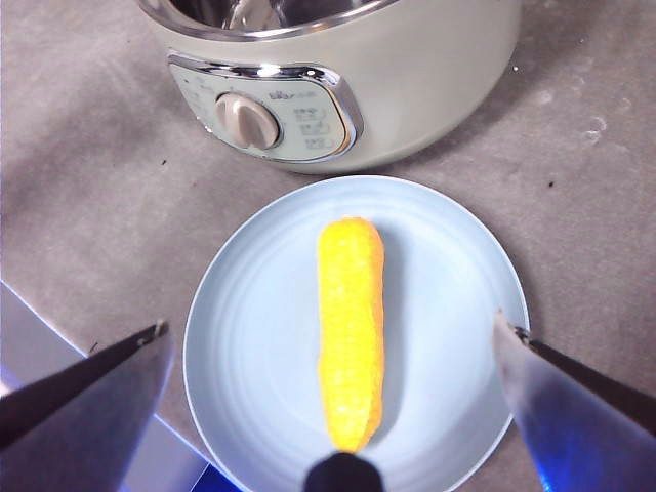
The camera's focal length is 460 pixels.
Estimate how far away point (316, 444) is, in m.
0.26
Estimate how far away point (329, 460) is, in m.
0.25
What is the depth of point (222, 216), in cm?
35.3
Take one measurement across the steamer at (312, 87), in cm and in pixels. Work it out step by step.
True span ≈ 20.3 cm
Endpoints: (178, 87), (493, 87)
Span in the image = 493 − 178 = 315 px
